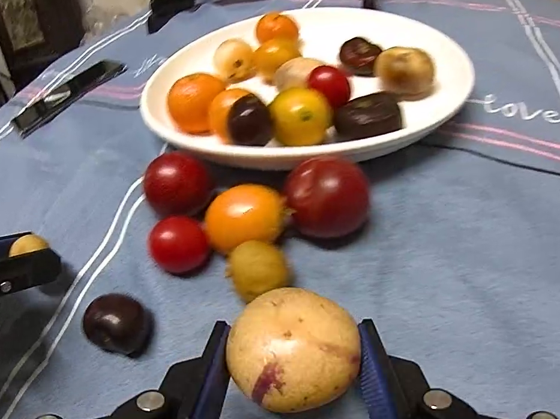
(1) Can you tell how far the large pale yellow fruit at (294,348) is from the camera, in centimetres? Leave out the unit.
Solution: 9.4
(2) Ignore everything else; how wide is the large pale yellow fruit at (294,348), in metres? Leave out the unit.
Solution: 0.038
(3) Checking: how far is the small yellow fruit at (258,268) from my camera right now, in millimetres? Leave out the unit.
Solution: 148
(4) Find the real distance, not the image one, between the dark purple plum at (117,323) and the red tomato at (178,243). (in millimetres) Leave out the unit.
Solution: 48
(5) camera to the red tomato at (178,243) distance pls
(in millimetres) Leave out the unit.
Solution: 169
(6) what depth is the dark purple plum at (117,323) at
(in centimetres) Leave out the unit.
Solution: 14.3
